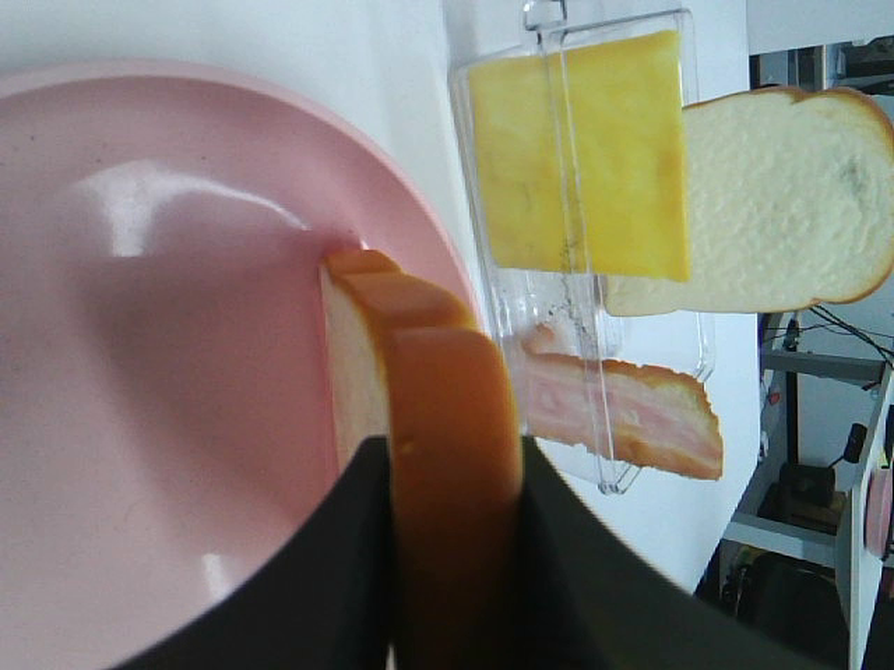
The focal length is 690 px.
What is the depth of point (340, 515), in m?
0.090
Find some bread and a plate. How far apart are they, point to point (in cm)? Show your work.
Bread: pixel (789, 166), depth ≈ 30.4 cm
Plate: pixel (178, 196), depth ≈ 17.1 cm
Offset in the image plane ≈ 21.9 cm
Depth offset = 30.4 − 17.1 = 13.3 cm
Straight-line distance = √(offset in the image plane² + depth offset²) = √(21.9² + 13.3²) = 25.6 cm
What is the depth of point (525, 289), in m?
0.281
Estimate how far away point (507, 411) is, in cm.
9.6
